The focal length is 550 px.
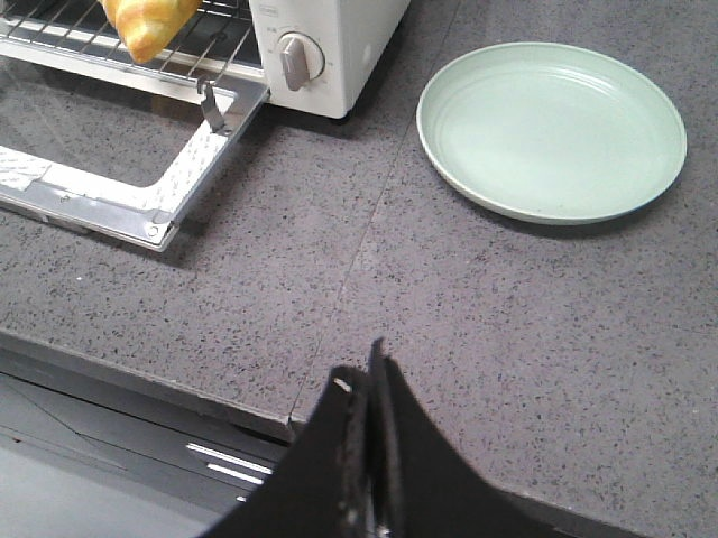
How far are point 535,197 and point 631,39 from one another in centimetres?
23.4

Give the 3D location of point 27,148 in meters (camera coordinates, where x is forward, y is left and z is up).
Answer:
(0.460, 0.271, 0.089)

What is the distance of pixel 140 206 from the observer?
0.375 m

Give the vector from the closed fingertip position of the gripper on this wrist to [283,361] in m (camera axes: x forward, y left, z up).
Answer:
(0.227, 0.048, -0.034)

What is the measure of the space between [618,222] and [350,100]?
0.215 m

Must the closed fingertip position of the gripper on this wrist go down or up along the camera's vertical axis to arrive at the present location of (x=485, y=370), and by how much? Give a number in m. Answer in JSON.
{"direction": "down", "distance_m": 0.037}

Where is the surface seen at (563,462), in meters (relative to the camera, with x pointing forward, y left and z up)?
(0.304, -0.114, -0.113)

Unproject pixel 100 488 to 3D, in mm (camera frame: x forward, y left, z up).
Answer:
(1108, 507, -462)

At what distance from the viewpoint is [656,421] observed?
1.032 feet

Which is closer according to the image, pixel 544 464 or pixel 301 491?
pixel 301 491

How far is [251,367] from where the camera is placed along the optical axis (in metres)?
0.342

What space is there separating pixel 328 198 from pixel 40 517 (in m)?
1.049

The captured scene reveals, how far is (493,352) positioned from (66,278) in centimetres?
29.1

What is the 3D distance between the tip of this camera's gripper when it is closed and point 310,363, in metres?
0.230

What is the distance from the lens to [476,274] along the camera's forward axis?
375 millimetres

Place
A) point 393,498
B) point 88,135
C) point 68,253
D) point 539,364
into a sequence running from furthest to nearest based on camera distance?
point 88,135, point 68,253, point 539,364, point 393,498

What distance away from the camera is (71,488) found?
111.2cm

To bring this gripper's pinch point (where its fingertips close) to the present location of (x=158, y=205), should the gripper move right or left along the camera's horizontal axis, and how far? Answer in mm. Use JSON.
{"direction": "left", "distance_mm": 134}

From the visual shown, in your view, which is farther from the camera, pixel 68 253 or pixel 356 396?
pixel 68 253

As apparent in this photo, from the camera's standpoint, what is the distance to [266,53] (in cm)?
40.1

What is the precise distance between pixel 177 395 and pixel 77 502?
957mm

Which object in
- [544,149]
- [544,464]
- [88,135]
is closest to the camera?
[544,464]

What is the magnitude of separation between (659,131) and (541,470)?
271mm

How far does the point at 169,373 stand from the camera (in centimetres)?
34.1

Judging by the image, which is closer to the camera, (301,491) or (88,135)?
(301,491)

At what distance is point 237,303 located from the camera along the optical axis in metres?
0.369

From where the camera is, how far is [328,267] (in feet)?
1.258
